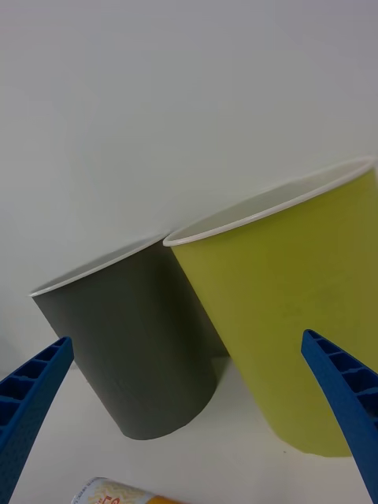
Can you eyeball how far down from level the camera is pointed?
9 degrees.
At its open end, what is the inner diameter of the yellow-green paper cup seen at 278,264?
19 cm.
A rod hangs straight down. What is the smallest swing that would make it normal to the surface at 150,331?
85 degrees.
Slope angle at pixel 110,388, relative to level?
85 degrees.
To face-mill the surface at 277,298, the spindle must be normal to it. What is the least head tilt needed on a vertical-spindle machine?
81 degrees.
